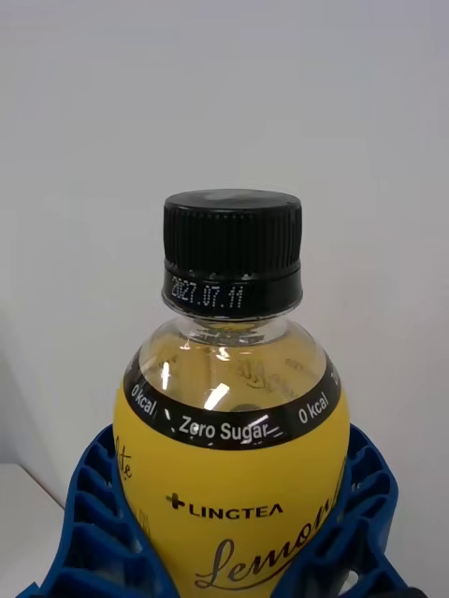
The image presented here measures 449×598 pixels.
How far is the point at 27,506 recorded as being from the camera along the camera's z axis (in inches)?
22.84

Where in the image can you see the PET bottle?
(230, 439)

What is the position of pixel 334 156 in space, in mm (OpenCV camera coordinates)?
(58, -74, 187)

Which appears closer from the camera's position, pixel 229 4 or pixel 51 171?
pixel 229 4

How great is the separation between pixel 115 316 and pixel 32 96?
20.8cm

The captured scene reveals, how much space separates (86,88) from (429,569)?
407mm

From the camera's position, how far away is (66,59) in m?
0.284

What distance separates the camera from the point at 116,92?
0.865 feet

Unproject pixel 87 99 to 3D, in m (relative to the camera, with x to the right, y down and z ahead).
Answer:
(-0.103, -0.157, 0.282)

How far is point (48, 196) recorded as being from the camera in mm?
350

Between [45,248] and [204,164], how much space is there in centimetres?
22.7

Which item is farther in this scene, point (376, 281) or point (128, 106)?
point (128, 106)

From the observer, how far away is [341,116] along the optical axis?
181 millimetres

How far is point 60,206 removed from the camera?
1.126ft

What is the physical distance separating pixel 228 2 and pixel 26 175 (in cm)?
25.9

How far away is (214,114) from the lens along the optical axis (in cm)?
22.2

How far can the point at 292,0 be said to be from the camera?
0.599ft

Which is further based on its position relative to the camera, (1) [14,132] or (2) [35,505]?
(2) [35,505]
